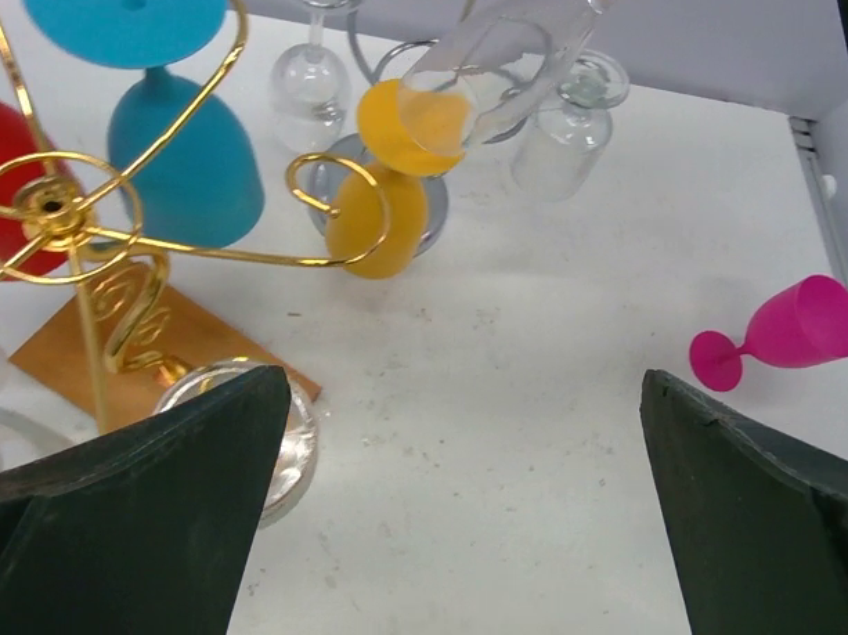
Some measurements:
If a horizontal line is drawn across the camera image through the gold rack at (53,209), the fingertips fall below it.
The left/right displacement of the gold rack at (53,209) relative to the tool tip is 16.2 centimeters left.
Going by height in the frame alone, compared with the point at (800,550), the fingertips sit higher.
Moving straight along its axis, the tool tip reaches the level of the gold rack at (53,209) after 9.1 centimeters.
